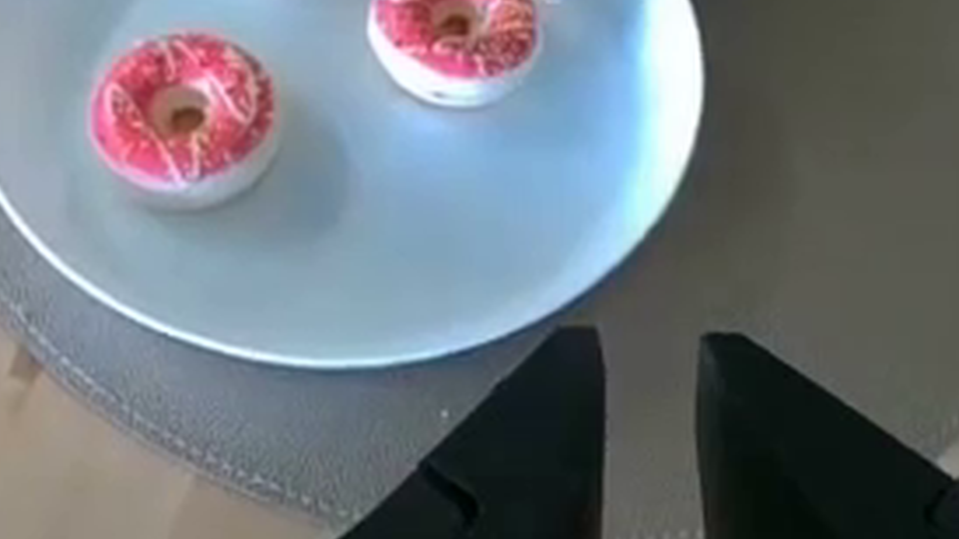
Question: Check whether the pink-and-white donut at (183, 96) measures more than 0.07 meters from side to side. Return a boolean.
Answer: False

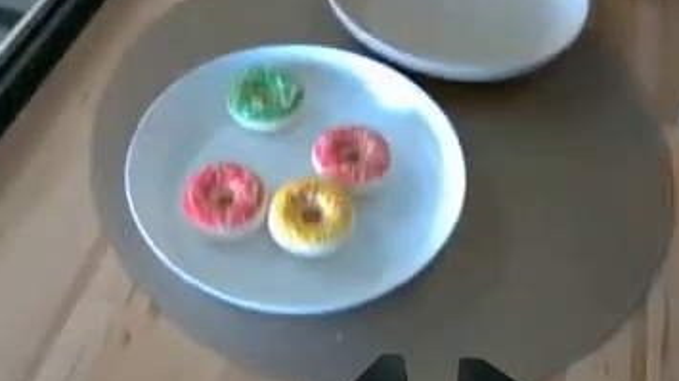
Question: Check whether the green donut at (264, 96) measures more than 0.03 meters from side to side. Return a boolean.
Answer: True

